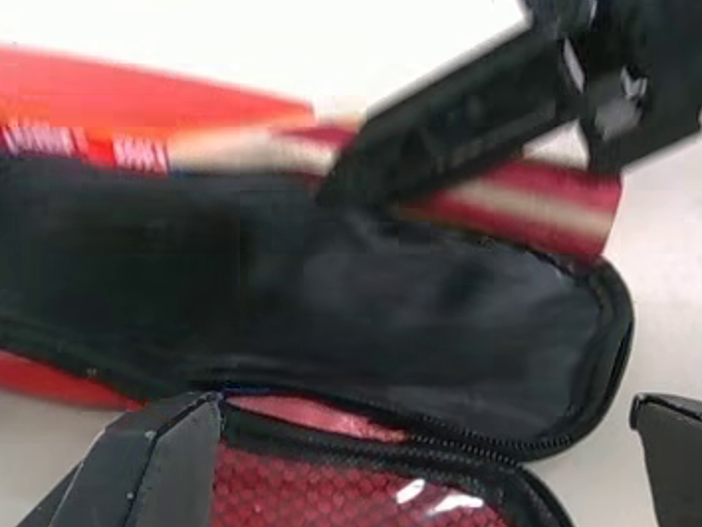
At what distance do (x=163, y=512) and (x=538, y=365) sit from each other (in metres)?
0.178

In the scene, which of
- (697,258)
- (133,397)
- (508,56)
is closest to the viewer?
(508,56)

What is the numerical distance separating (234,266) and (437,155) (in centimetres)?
10.4

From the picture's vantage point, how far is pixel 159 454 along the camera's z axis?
0.248 feet

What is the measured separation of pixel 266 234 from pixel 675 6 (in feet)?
0.535

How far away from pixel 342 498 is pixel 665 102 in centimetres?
12.2

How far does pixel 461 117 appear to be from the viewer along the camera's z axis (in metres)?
0.190

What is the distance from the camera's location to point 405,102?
198 millimetres

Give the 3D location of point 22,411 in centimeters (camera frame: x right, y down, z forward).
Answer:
(-10.1, 4.6, 23.7)

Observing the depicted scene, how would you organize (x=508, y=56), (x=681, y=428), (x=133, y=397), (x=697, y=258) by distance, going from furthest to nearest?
(x=697, y=258), (x=133, y=397), (x=508, y=56), (x=681, y=428)

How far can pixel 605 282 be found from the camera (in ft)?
0.865

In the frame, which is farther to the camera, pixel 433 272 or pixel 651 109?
pixel 433 272

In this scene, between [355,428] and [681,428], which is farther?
[355,428]

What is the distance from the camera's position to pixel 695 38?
6.65 inches

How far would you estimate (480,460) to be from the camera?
197 mm

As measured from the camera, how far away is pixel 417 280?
26.7 centimetres

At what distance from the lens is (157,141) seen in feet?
0.663

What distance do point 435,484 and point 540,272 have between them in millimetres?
100

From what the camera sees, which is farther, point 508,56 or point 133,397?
point 133,397

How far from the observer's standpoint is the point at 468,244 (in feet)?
0.922

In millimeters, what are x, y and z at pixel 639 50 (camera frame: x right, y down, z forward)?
(62, -46, 173)

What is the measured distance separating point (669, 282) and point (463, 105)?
0.136m

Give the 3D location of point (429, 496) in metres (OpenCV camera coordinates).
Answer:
(0.020, 0.060, 0.194)
